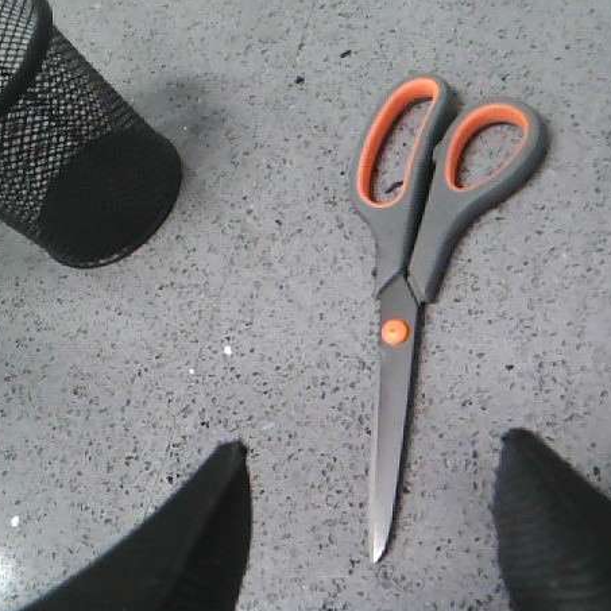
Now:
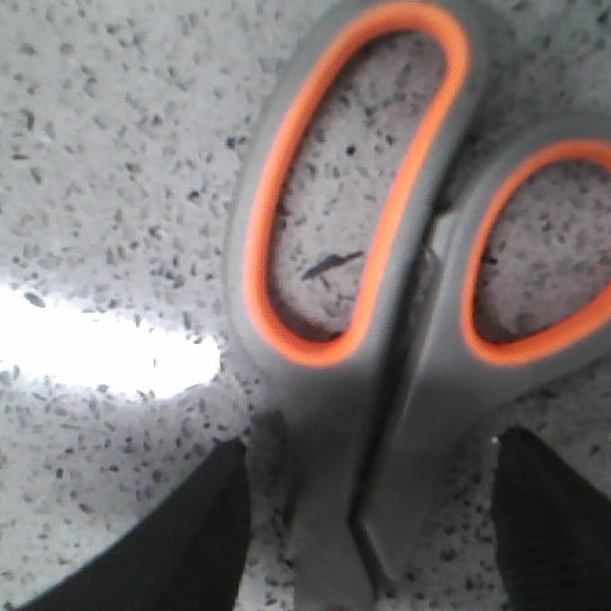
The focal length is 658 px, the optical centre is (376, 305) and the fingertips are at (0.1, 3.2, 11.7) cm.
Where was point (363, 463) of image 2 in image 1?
[408, 247]
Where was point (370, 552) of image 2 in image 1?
[415, 290]
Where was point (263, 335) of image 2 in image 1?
[364, 199]
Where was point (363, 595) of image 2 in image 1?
[412, 313]
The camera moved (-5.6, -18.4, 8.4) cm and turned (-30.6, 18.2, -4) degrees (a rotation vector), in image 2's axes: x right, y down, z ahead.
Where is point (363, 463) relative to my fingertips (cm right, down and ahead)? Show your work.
In image 1: (408, 247)
Lens distortion: small
Corrected for the turn = (408, 247) rotated by (30.6, -18.2, 4) degrees = (192, -187)
Disparity in y = -187 − 463 = -650 px
Pixels from centre = -187 − 305 = -492 px
Depth = (focal length × move down − pixels from centre × move ahead) ÷ disparity = (658 × (-18.4) − (-492) × 8.4) ÷ (-650) = (-12107.2 − (-4132.8)) ÷ (-650) = -7974.4 ÷ (-650) = 12.3 cm
Right of the camera = (x − centre x) × depth ÷ focal length = (363 − 376) × 12.3 ÷ 658 = -0.2 cm
Down from the camera = (y − centre y) × depth ÷ focal length = (463 − 305) × 12.3 ÷ 658 = 3.0 cm
Offset = (right, down, depth) − fingertips = (-0.2, 3.0, 12.3) − (0.1, 3.2, 11.7) = (-0.3, -0.2, 0.6) cm
Between the fingers? maybe
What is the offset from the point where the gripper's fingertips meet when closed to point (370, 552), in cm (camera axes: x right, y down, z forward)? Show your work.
In image 1: (415, 290)
Lens distortion: small
Corrected for the turn = (415, 290) rotated by (30.6, -18.2, 4) degrees = (200, -121)
Disparity in y = -121 − 552 = -673 px
Pixels from centre = -121 − 305 = -426 px
Depth = (focal length × move down − pixels from centre × move ahead) ÷ disparity = (658 × (-18.4) − (-426) × 8.4) ÷ (-673) = (-12107.2 − (-3578.4)) ÷ (-673) = -8528.8 ÷ (-673) = 12.7 cm
Right of the camera = (x − centre x) × depth ÷ focal length = (370 − 376) × 12.7 ÷ 658 = -0.1 cm
Down from the camera = (y − centre y) × depth ÷ focal length = (552 − 305) × 12.7 ÷ 658 = 4.8 cm
Offset = (right, down, depth) − fingertips = (-0.1, 4.8, 12.7) − (0.1, 3.2, 11.7) = (-0.2, 1.6, 1.0) cm
Between the fingers? maybe
